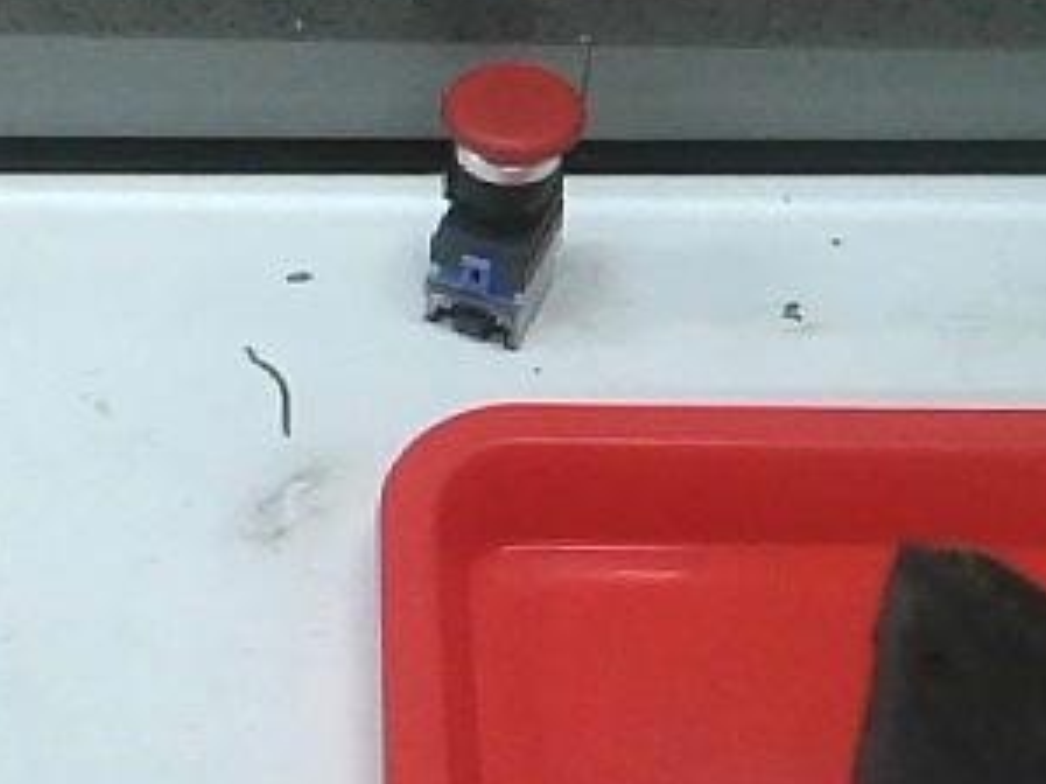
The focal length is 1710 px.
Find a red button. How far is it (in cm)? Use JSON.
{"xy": [519, 113], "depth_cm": 44.9}
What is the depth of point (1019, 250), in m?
0.53
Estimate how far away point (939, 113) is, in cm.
54.2
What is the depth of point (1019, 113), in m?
0.54
